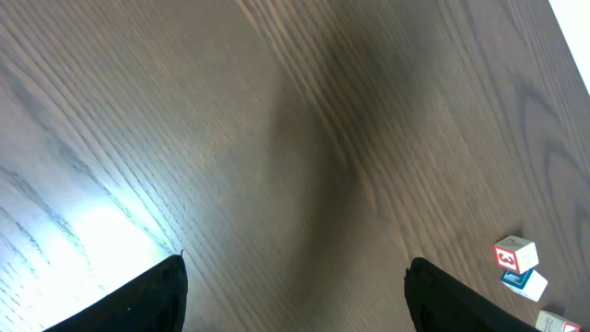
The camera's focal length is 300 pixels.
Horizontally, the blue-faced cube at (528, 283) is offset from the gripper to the right.
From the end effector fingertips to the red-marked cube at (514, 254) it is thirty-seven centimetres.
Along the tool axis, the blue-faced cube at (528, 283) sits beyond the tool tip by nineteen centimetres.
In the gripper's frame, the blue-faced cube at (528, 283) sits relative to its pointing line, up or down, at twenty-one centimetres down.
